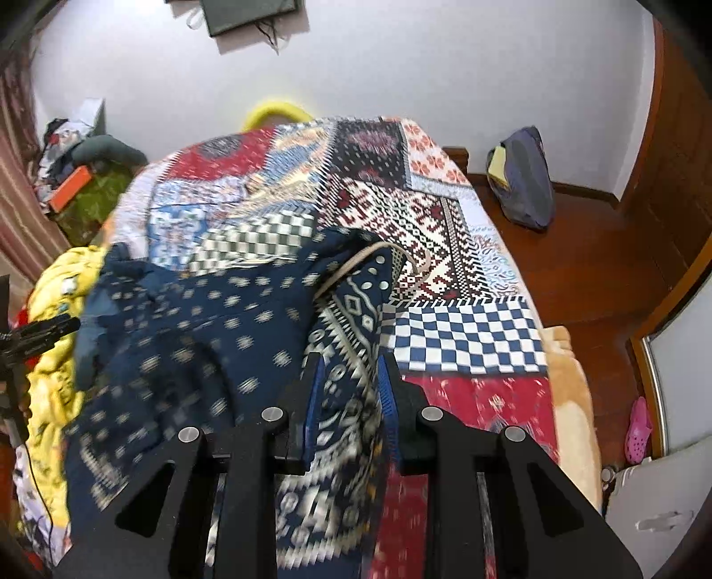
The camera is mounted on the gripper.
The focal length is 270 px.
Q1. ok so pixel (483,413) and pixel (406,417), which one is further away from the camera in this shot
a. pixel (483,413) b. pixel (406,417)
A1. a

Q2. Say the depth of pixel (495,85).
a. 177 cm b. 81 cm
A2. b

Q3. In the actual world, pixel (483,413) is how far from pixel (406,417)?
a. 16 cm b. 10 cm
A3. a

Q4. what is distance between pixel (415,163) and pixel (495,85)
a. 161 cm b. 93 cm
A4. b

